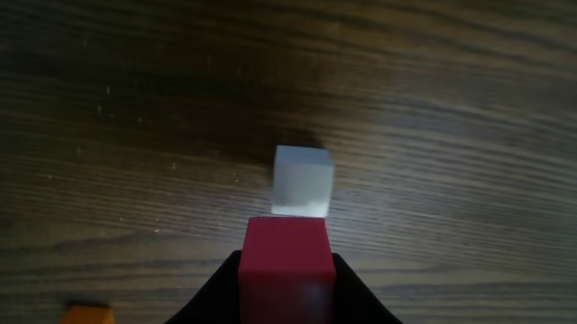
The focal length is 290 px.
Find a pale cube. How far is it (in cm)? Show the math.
Pixel: (302, 180)
Edge pixels: (273, 179), (332, 183)
Size in the image = sqrt((332 - 273)**2 + (183 - 179)**2) = 59 px
Physical size ~ 2.6 cm
Depth = focal length * physical size / size in the image = 290 * 2.6 / 59 = 12.8 cm
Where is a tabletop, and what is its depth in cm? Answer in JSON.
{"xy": [451, 107], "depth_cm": 14.5}
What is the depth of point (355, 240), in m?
0.169
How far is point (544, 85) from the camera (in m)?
0.141
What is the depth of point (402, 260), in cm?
17.3
